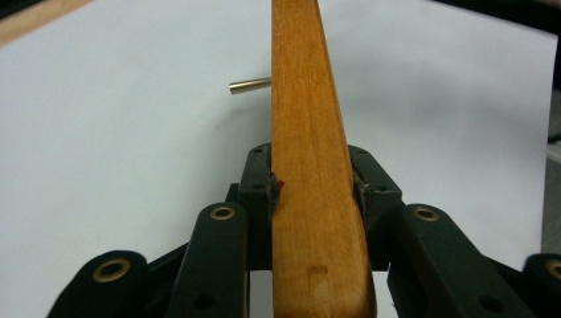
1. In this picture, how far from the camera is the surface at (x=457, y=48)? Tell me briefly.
33 cm, roughly.
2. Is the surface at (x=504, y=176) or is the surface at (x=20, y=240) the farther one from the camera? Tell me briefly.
The more distant is the surface at (x=504, y=176).
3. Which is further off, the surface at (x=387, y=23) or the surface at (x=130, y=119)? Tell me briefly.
The surface at (x=387, y=23) is further.
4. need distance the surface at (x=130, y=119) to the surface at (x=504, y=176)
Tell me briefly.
I get 31 cm.
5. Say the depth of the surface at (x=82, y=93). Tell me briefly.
Estimated at 26 cm.
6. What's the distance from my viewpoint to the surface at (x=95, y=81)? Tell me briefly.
I'd estimate 27 cm.
